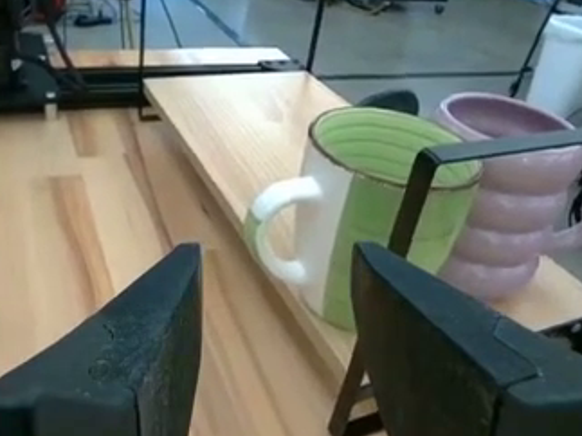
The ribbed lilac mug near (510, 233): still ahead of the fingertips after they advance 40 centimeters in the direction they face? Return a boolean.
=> false
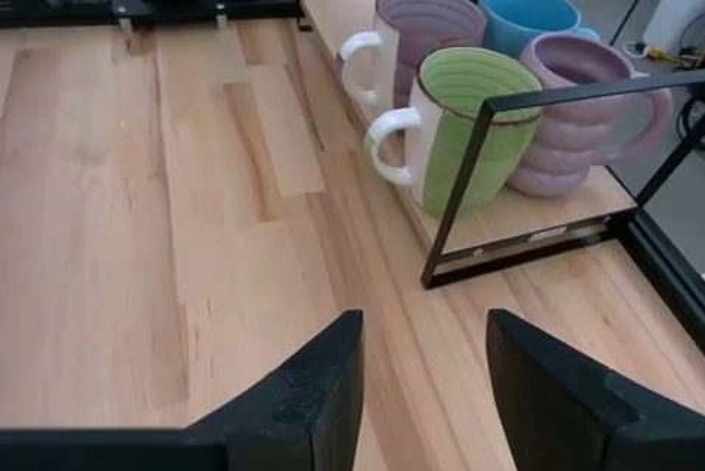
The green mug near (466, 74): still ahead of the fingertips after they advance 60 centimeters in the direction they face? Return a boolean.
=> false
